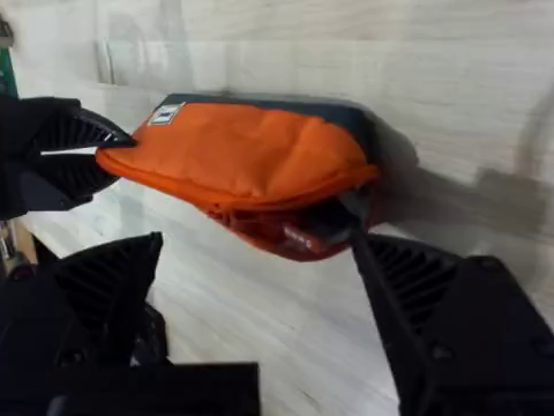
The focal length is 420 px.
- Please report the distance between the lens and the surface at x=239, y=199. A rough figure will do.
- 22 centimeters.
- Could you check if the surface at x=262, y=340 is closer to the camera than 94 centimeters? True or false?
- True.
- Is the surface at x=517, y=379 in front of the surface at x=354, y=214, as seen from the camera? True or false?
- True.
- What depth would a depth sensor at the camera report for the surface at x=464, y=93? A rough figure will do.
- 21 centimeters.
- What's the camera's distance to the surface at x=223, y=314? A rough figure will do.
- 44 centimeters.
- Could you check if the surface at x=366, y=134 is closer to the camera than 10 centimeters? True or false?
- False.
